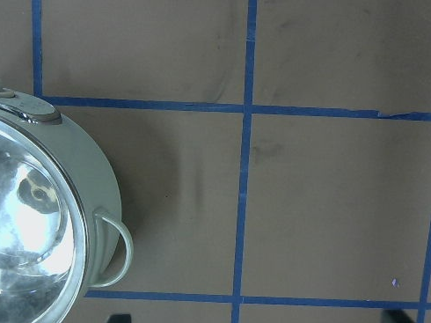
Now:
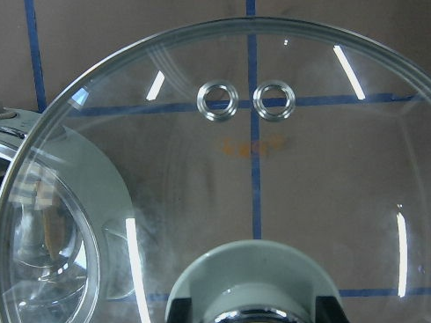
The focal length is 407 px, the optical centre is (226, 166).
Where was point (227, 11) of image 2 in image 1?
[229, 19]
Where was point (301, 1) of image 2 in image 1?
[299, 16]
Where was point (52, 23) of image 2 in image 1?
[57, 12]
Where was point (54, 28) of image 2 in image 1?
[59, 18]
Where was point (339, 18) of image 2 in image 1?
[334, 35]
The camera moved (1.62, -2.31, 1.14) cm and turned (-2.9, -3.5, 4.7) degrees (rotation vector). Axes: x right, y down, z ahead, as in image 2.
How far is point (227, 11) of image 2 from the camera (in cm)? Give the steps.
Same point in image 1: (229, 19)
Lens distortion: small
With the camera's turn undone = (229, 19) rotated by (2.9, 3.5, -4.7) degrees = (241, -6)
Parallax in y = -6 - 11 = -17 px
Pixels from centre = -6 - 166 = -172 px
Depth = (focal length × move down - pixels from centre × move ahead) / parallax = (407 × (-2.31) - (-172) × 1.14) / (-17) = (-940.17 - (-196.08)) / (-17) = -744.09 / (-17) = 43.8 cm
